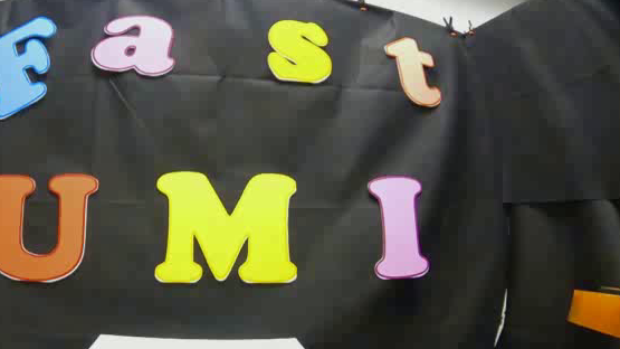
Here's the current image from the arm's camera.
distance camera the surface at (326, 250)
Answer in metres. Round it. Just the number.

0.88

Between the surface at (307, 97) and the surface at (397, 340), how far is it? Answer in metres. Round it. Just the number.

0.76

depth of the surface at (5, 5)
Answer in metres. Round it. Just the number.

0.69

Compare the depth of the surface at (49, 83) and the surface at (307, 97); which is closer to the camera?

surface at (49, 83)

